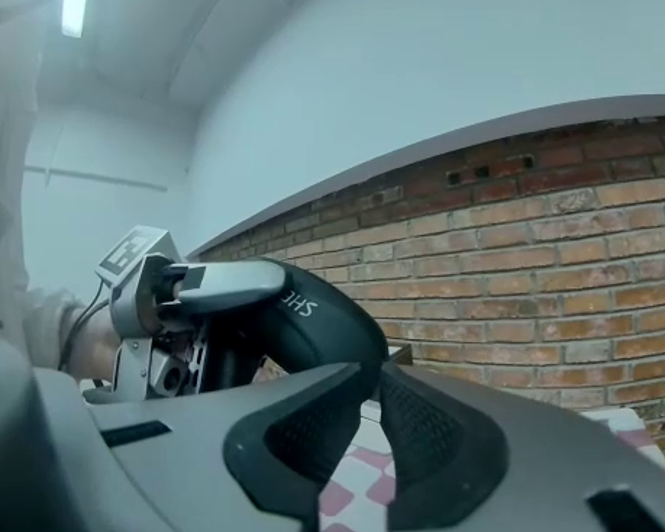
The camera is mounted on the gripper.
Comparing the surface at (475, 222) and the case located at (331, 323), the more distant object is the surface at (475, 222).
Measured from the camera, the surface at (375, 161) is 537 mm away.
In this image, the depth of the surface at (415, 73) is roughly 425 mm.
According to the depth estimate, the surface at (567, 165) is 297 mm from the camera.
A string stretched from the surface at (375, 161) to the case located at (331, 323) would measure 515 mm.
